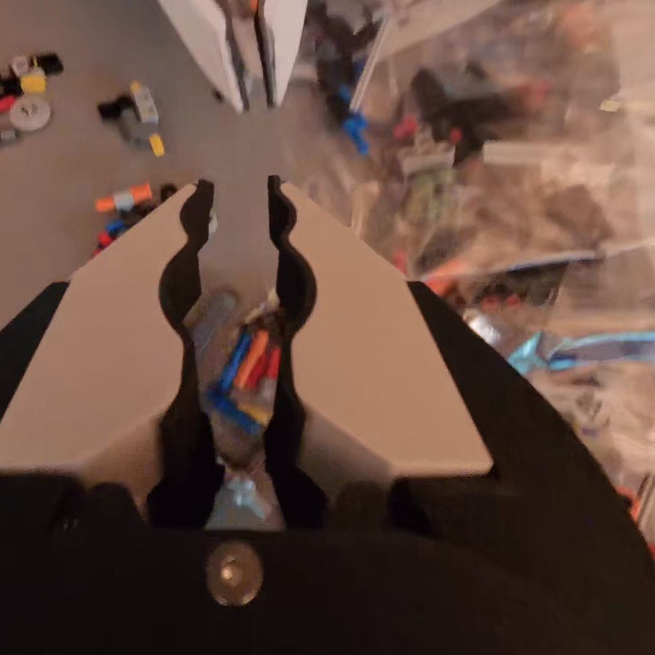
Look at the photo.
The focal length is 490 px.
### Quick one: the spot at (x=261, y=421) nearer the lens than the spot at (x=385, y=500)? Yes or no?
No.

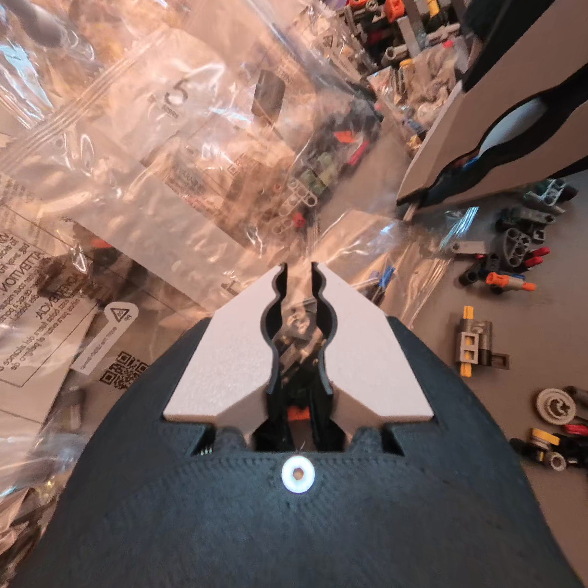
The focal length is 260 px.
### Quick one: the spot at (x=421, y=349) nearer the lens than the spot at (x=336, y=159)? Yes or no?
Yes.

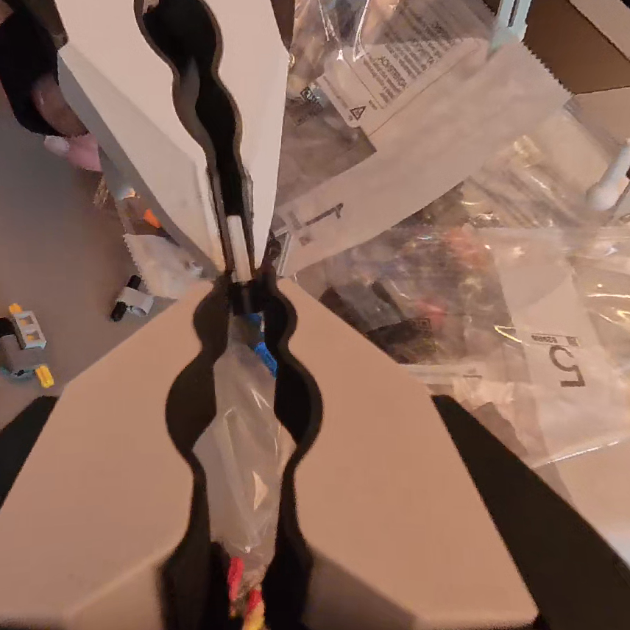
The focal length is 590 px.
### Quick one: the spot at (x=35, y=607) nearer the lens than the spot at (x=1, y=411)? Yes or no?
Yes.

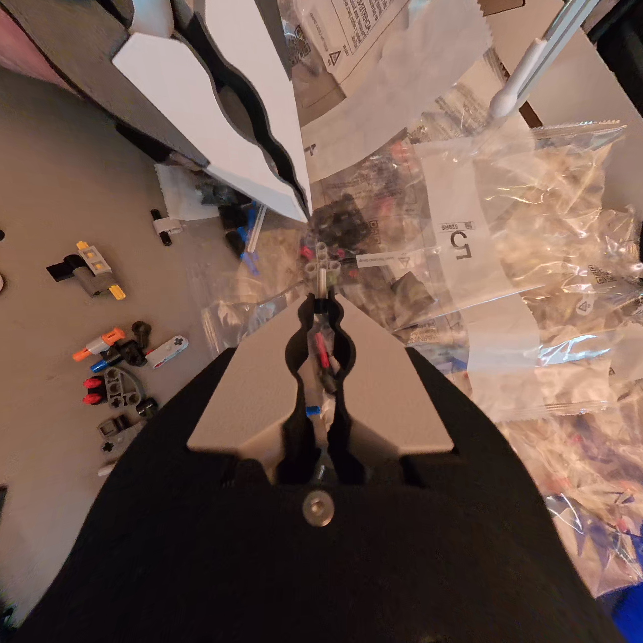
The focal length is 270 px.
### Quick one: the spot at (x=35, y=185) nearer the lens than the spot at (x=303, y=70)? Yes or no?
Yes.

